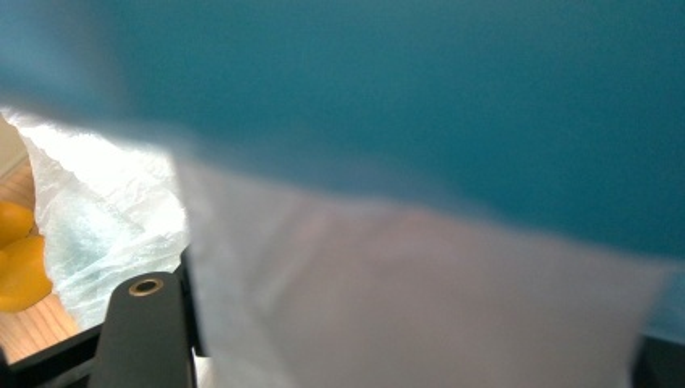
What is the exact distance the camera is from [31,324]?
18.3 centimetres

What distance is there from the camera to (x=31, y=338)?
178mm

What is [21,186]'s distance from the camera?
241mm
